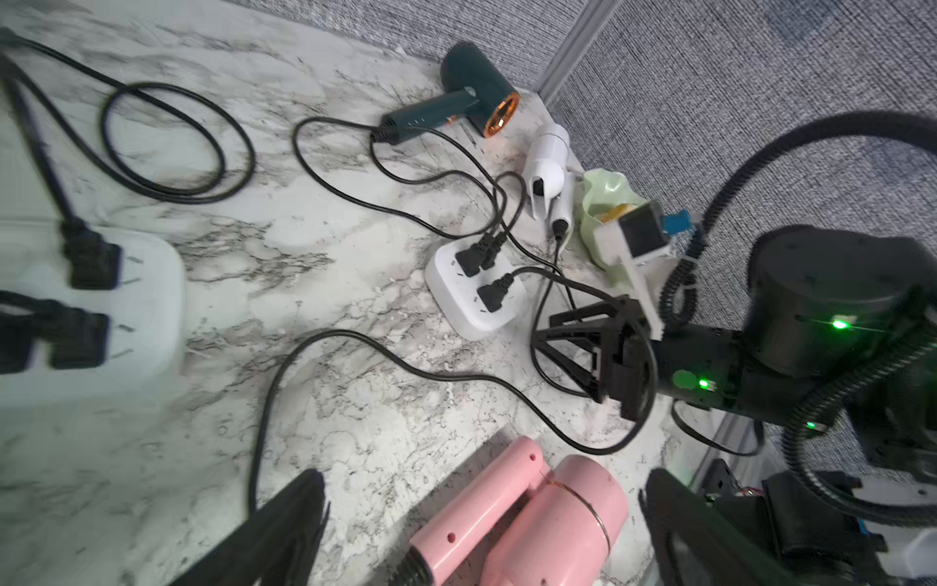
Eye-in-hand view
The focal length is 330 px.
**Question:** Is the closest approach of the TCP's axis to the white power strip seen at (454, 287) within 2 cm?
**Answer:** No

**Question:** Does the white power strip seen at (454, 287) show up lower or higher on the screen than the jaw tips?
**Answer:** Higher

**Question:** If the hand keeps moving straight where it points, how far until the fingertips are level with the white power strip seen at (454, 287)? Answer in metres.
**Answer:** 0.221 m

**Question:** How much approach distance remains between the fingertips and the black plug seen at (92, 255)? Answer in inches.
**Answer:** 4.0 in

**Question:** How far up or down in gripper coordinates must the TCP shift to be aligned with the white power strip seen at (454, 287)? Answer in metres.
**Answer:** 0.045 m down

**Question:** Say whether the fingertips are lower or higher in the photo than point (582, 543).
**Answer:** Higher

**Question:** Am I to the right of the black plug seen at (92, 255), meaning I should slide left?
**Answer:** Yes

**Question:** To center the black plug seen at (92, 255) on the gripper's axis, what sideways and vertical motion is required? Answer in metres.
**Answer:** 0.203 m left, 0.030 m up

